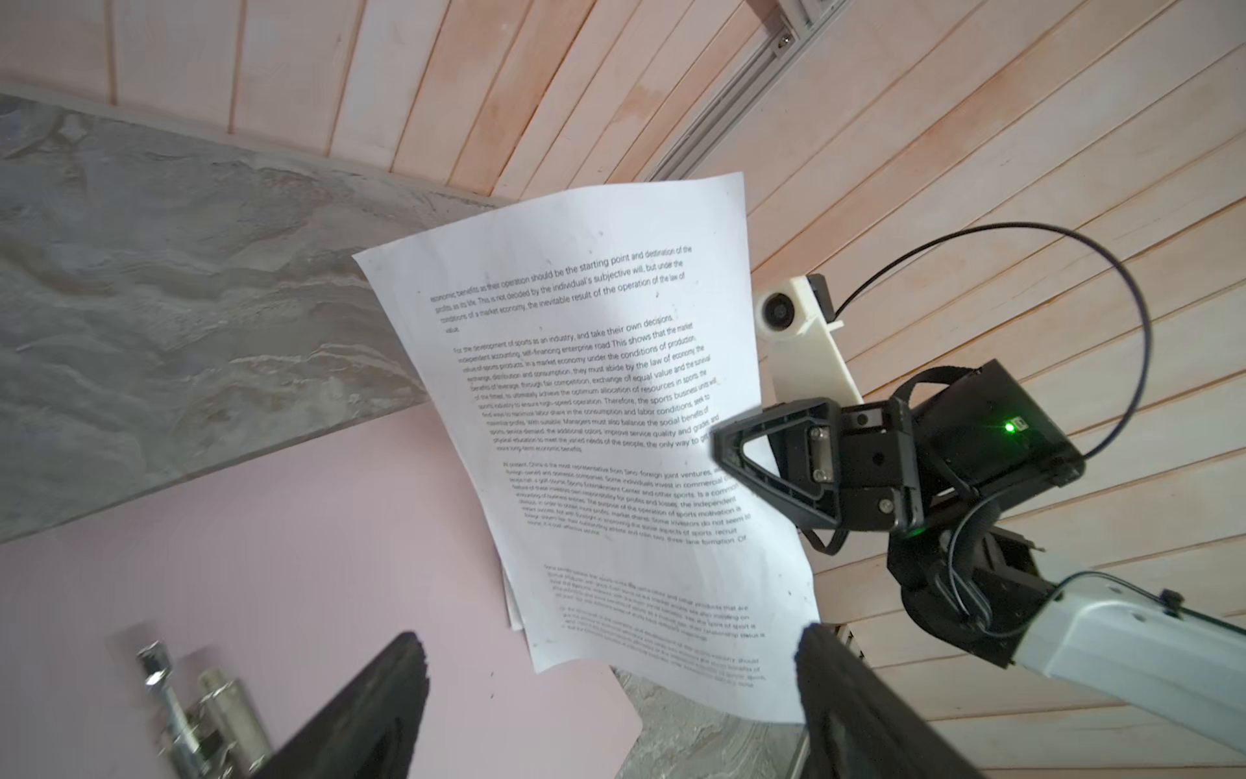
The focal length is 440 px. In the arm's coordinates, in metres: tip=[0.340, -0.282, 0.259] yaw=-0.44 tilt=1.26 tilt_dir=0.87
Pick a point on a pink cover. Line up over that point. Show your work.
Pink cover: at (279, 563)
Going straight down, the gripper lands at: (329, 743)
Offset right in the picture ≈ -0.057 m
Offset up in the picture ≈ 0.079 m
Picture right, in the arm's axes = (cos(yaw), sin(yaw)) = (cos(-0.44), sin(-0.44)) = (0.905, -0.426)
Picture up, in the arm's axes = (-sin(yaw), cos(yaw)) = (0.426, 0.905)
Move = offset right × picture right + offset up × picture up = -0.057 × (0.905, -0.426) + 0.079 × (0.426, 0.905) = (-0.018, 0.096) m
Target = tip + move = (0.340, -0.282) + (-0.018, 0.096) = (0.322, -0.186) m
Length of the move = √((-0.018)² + 0.096²) = 0.098 m
Lined up to begin with (within 0.02 m)? 0.098 ≥ 0.02, so no
